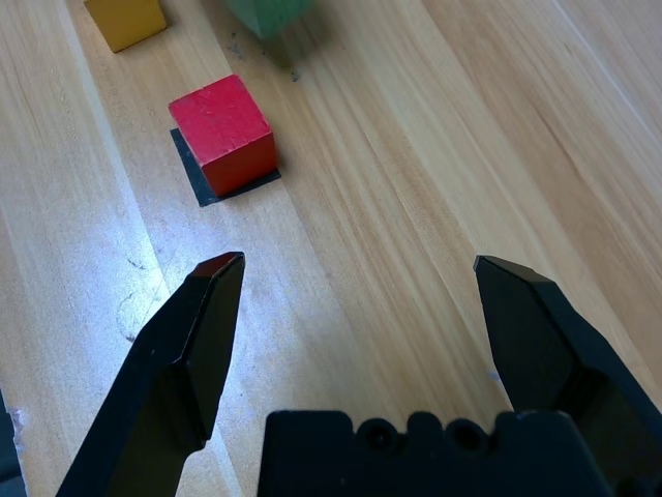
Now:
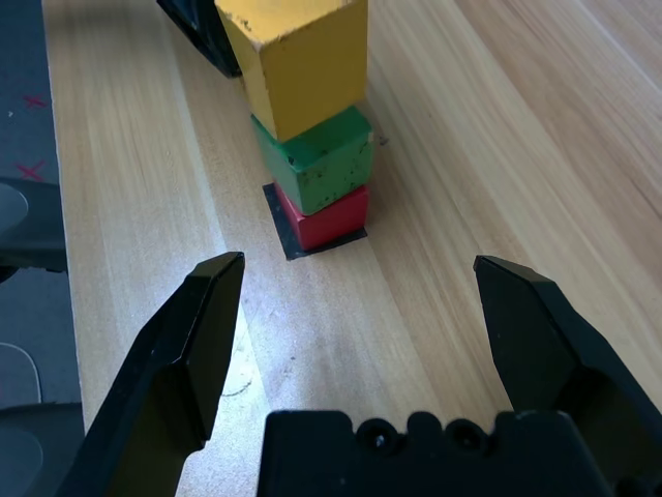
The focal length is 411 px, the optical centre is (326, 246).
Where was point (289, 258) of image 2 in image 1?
[202, 204]
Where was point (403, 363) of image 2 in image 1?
[319, 300]
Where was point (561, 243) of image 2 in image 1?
[468, 175]
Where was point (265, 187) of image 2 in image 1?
[172, 132]
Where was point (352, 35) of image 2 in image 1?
out of view
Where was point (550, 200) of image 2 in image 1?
[460, 132]
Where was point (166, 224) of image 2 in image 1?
[67, 176]
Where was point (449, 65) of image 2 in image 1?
out of view
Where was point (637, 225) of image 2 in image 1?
[539, 154]
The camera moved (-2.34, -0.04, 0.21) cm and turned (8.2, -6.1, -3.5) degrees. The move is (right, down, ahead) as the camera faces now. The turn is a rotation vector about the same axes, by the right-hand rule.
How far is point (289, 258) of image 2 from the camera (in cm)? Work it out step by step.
In image 1: (202, 204)
Lens distortion: small
With the camera's turn undone = (202, 204) rotated by (-8.2, 6.1, 3.5) degrees = (250, 257)
Shift in x = 250 − 289 = -39 px
Pixels from centre = 250 − 326 = -76 px
Depth = (focal length × move right − pixels from centre × move ahead) / shift = (411 × (-2.34) − (-76) × 0.21) / (-39) = (-961.74 − (-15.96)) / (-39) = -945.78 / (-39) = 24.3 cm
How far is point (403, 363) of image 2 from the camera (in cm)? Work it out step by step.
In image 1: (319, 300)
Lens distortion: small
With the camera's turn undone = (319, 300) rotated by (-8.2, 6.1, 3.5) degrees = (358, 363)
Shift in x = 358 − 403 = -45 px
Pixels from centre = 358 − 326 = 32 px
Depth = (focal length × move right − pixels from centre × move ahead) / shift = (411 × (-2.34) − 32 × 0.21) / (-45) = (-961.74 − 6.72) / (-45) = -968.46 / (-45) = 21.5 cm
